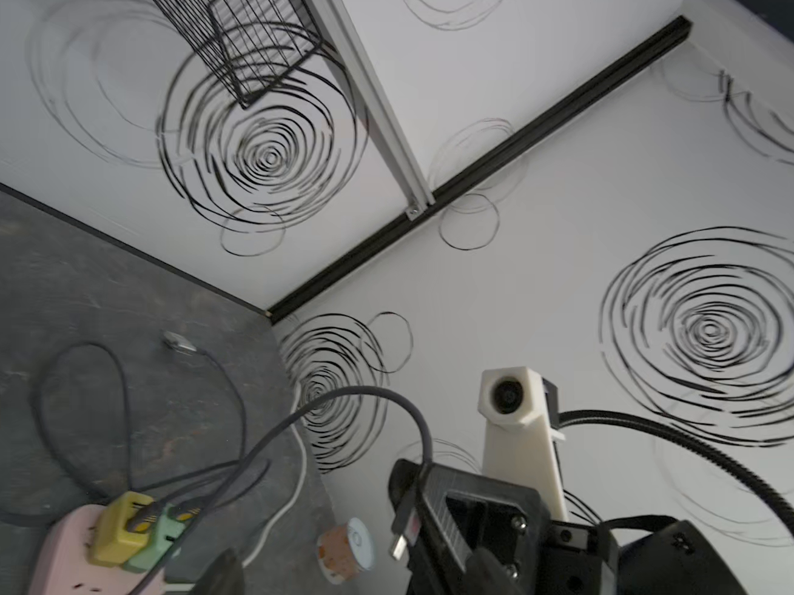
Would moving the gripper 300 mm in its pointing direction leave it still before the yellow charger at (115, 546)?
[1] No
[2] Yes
1
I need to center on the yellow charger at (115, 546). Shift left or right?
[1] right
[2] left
2
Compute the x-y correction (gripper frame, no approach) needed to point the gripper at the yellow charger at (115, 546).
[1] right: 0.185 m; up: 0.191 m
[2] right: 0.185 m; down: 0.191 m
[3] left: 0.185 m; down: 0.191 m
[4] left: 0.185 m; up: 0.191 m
3
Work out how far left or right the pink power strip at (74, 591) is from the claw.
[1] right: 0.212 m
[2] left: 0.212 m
2
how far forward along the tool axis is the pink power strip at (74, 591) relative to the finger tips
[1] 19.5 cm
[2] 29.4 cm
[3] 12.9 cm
3
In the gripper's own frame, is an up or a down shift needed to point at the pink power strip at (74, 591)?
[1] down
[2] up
1
